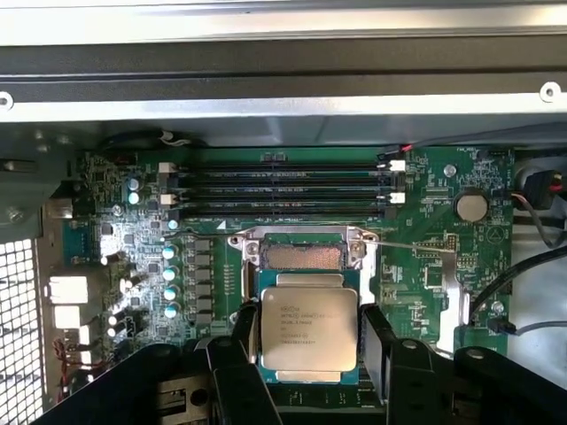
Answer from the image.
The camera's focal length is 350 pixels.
Q: Before the grasp: does the cpu at pixel (308, 329) fit within a 2.5 centimetres grip aperture?
A: No
Q: From the camera, how far is the cpu at pixel (308, 329), in cm? Number only.
A: 14.2
Q: So how far is the socket at pixel (306, 257) from the cpu at pixel (308, 329), in cm? Number only.
A: 9.8
